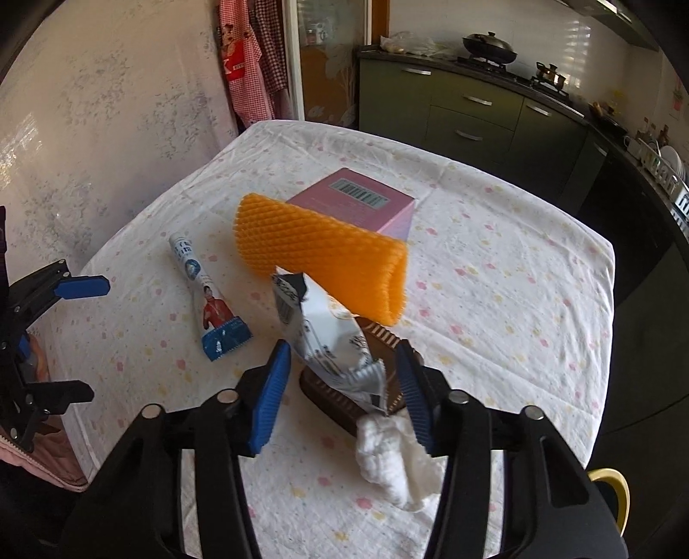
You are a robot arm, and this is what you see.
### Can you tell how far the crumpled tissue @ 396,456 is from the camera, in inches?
Close to 4.4 inches.

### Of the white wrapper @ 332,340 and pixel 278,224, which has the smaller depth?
The white wrapper @ 332,340.

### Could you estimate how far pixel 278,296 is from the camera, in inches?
Looks like 5.3 inches.

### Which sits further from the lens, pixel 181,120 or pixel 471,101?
Pixel 471,101 is further away.

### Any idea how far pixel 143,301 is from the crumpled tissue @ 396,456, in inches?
It comes to 10.1 inches.

